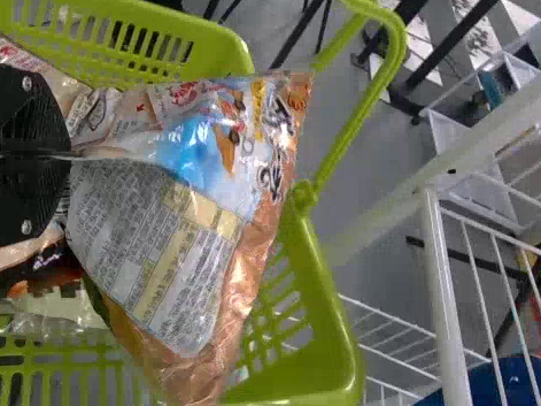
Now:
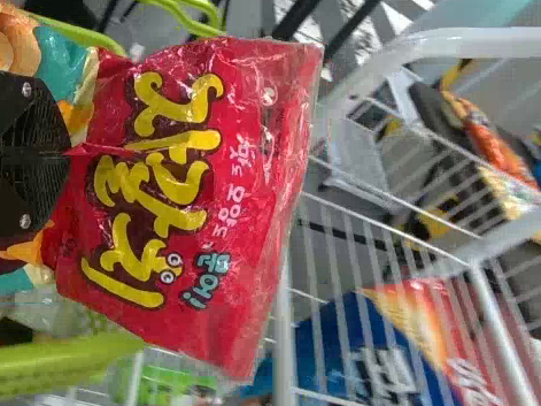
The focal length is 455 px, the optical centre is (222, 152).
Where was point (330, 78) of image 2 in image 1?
[440, 83]
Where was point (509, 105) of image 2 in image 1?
out of view
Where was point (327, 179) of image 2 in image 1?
[441, 193]
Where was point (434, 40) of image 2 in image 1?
out of view
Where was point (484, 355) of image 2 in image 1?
out of view
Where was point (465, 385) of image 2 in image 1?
out of view
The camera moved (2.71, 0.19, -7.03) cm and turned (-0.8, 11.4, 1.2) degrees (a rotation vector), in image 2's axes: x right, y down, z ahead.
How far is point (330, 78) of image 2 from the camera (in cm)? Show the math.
Same point in image 1: (440, 83)
Lens distortion: small
With the camera's turn undone = (440, 83) rotated by (0.8, -11.4, -1.2) degrees = (336, 78)
Shift in x = 336 - 330 = 6 px, too small to triangulate
Depth: about 282.6 cm
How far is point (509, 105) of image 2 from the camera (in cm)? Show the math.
Same point in image 1: out of view, so can't triangulate
Depth: about 169.3 cm
